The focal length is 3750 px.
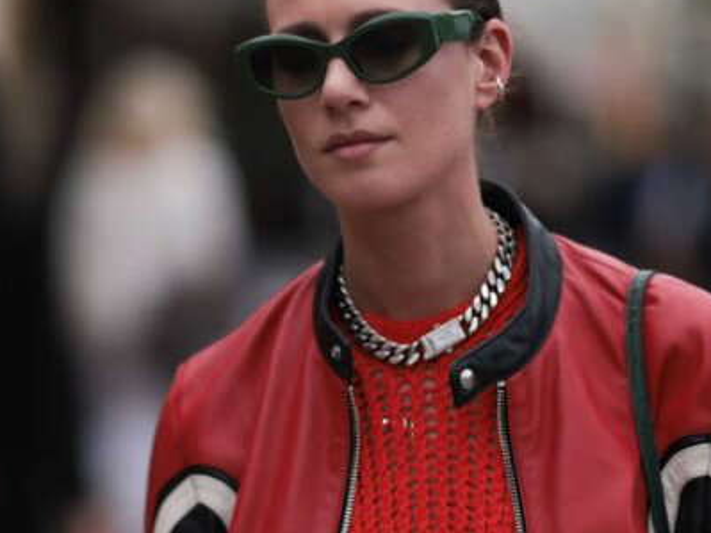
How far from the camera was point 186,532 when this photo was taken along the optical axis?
398 cm

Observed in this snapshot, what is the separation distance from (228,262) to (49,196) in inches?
261

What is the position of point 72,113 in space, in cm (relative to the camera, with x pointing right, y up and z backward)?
(-198, 107, -2632)

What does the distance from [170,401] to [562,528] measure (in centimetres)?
58

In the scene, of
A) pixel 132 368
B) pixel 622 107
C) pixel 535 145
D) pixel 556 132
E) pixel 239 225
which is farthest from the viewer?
pixel 556 132

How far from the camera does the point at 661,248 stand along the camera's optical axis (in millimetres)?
17929

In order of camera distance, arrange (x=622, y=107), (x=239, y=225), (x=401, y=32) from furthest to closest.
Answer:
(x=622, y=107), (x=239, y=225), (x=401, y=32)

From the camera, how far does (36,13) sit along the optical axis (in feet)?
85.3

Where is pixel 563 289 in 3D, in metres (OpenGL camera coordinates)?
(0.22, -0.02, -3.90)

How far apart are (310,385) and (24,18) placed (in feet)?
67.4

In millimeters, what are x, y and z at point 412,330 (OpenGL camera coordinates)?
(59, -67, -3909)

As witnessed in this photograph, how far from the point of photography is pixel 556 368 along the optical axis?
3789mm

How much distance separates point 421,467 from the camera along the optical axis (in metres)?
3.82

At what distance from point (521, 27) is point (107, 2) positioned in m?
25.3

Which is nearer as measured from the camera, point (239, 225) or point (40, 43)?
point (239, 225)

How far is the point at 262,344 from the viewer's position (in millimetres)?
4061

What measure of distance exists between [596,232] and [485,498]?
50.4 ft

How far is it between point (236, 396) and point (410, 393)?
0.75 feet

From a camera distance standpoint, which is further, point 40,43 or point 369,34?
point 40,43

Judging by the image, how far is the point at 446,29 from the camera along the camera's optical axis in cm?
367

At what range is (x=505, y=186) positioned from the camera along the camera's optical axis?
411 centimetres

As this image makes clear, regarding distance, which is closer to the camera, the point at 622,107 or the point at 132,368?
the point at 132,368

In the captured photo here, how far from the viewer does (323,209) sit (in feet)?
94.8
